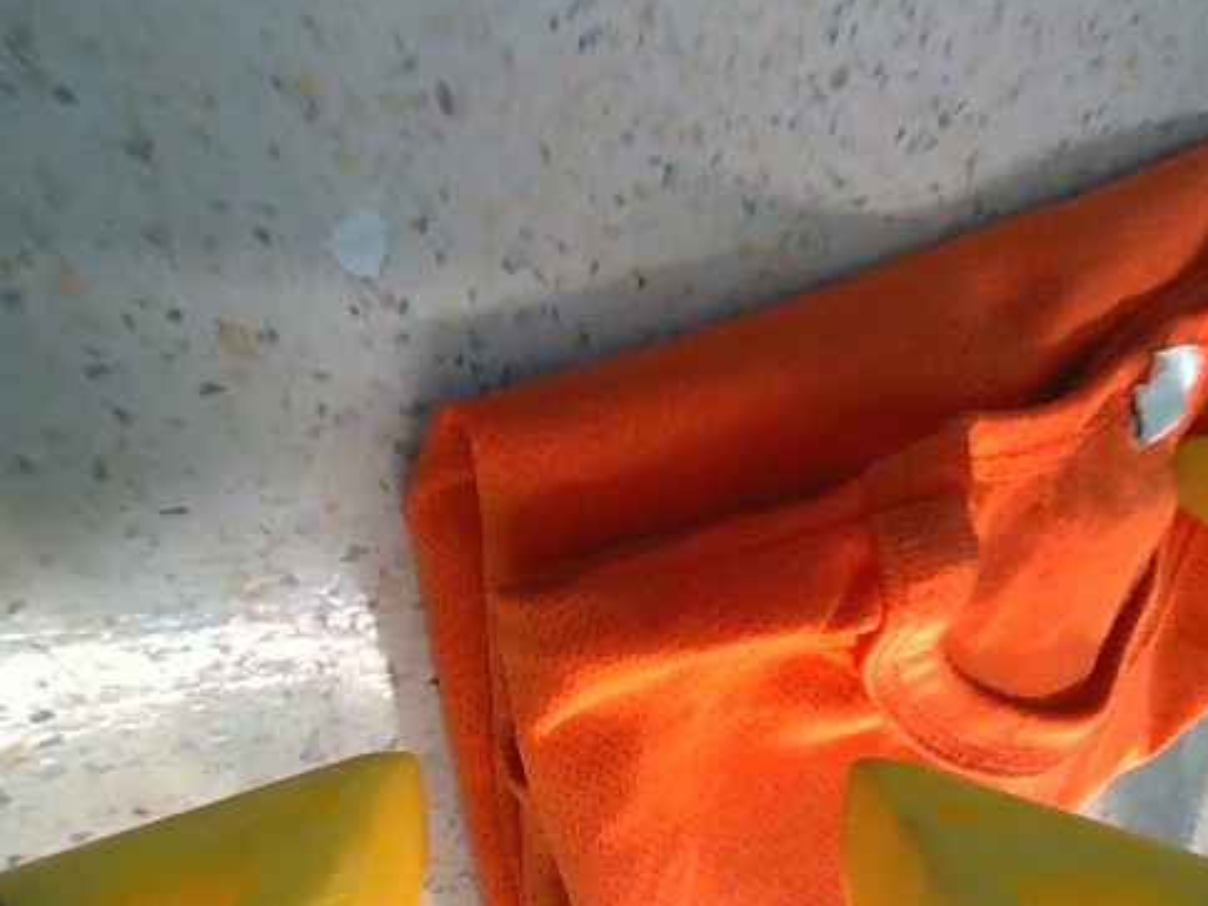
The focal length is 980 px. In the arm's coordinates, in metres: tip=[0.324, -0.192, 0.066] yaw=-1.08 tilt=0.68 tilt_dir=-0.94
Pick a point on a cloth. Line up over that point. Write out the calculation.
Cloth: pixel (787, 542)
Where the gripper would land: (384, 585)
Gap right in the image ~ 0.044 m
Gap up in the image ~ 0.006 m
Image right, in the arm's axes = (cos(yaw), sin(yaw)) = (cos(-1.08), sin(-1.08)) = (0.471, -0.882)
Image up, in the arm's axes = (-sin(yaw), cos(yaw)) = (0.882, 0.471)
Move = gap right * image right + gap up * image up = 0.044 * (0.471, -0.882) + 0.006 * (0.882, 0.471) = (0.026, -0.036) m
New position = tip + move = (0.324, -0.192) + (0.026, -0.036) = (0.350, -0.228) m
Distance to move = sqrt(0.026**2 + (-0.036)**2) = 0.044 m
Lined up before moving (within 0.02 m)? 0.044 >= 0.02, so no
